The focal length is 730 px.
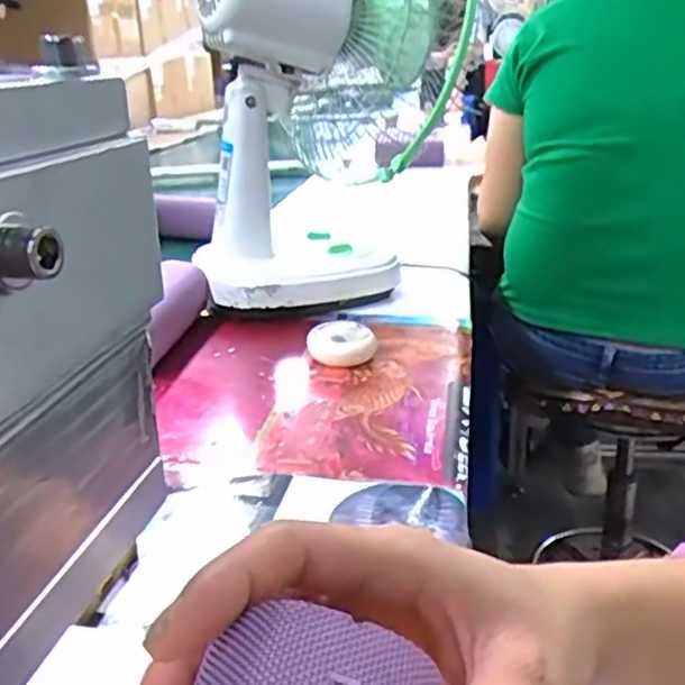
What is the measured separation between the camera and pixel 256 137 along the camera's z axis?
2.549 ft

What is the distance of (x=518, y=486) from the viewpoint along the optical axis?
1790mm

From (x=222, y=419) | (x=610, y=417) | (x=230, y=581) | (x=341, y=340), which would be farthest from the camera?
(x=610, y=417)

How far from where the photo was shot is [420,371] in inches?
25.97

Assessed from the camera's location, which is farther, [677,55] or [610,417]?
[610,417]

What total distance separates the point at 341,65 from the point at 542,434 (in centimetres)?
125.4

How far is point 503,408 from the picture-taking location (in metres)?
1.727

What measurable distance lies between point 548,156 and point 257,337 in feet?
1.615

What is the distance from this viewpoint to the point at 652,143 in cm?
94.3

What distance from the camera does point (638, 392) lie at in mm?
1044

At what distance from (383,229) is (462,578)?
1.422 m

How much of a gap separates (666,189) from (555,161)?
0.478 feet

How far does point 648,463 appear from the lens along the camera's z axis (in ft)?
6.096

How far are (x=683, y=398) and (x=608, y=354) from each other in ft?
0.418

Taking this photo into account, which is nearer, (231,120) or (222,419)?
(222,419)

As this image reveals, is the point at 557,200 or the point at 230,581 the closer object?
the point at 230,581

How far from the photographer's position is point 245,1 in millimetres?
750

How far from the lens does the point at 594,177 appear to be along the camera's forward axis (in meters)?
0.957

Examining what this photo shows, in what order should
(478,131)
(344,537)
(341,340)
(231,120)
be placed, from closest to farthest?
1. (344,537)
2. (341,340)
3. (231,120)
4. (478,131)

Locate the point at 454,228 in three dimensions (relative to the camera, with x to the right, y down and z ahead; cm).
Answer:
(26.5, -27.0, 172.5)

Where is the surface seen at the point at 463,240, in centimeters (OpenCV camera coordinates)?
(29.0, -24.4, 174.9)

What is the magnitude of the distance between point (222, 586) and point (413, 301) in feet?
2.311

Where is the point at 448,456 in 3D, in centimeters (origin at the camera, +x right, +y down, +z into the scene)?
(7.7, 8.2, 52.5)
